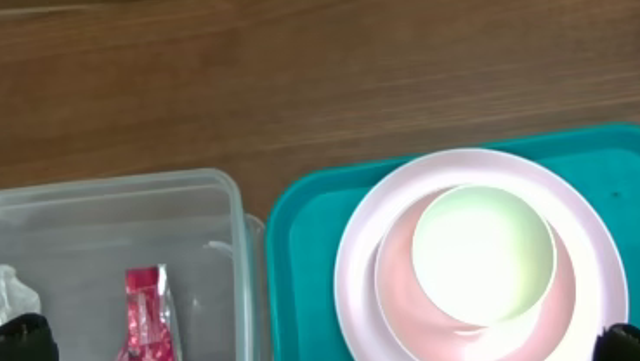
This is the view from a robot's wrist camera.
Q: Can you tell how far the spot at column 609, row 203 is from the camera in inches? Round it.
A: 15
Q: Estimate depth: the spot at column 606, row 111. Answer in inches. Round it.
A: 17
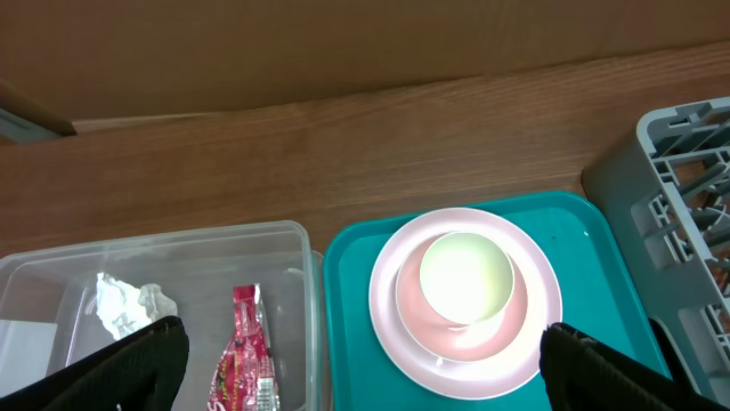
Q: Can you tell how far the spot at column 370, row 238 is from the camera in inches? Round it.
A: 17
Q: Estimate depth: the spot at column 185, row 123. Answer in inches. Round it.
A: 21
